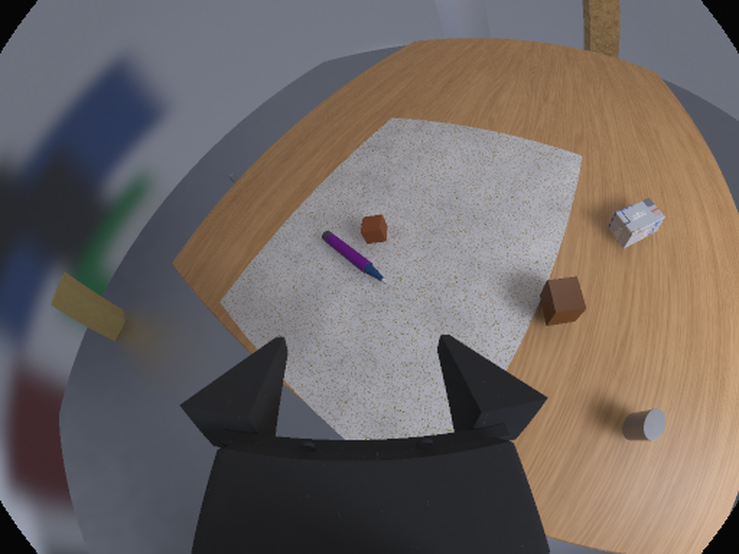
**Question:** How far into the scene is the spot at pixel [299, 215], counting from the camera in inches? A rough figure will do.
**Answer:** About 15 inches.

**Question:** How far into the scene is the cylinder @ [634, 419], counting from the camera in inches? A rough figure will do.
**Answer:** About 5 inches.

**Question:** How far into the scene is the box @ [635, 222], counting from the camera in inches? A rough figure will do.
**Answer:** About 7 inches.

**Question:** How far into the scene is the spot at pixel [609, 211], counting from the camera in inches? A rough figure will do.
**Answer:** About 9 inches.

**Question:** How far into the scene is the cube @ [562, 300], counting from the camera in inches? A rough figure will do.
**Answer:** About 7 inches.

